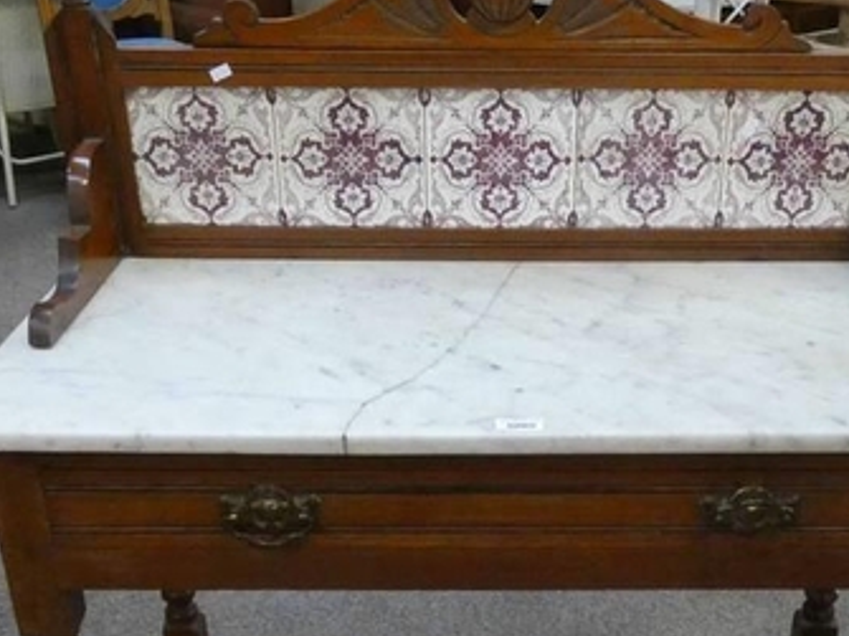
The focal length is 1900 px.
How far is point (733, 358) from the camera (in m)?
1.713
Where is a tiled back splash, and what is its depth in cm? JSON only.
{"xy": [503, 158], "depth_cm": 188.0}
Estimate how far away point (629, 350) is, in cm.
172.6
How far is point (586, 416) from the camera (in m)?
1.613
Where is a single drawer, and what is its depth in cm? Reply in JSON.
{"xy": [513, 518], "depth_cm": 165.6}
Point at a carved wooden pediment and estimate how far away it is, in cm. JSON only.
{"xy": [500, 3], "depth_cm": 180.5}
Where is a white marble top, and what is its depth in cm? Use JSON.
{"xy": [495, 361], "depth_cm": 170.6}
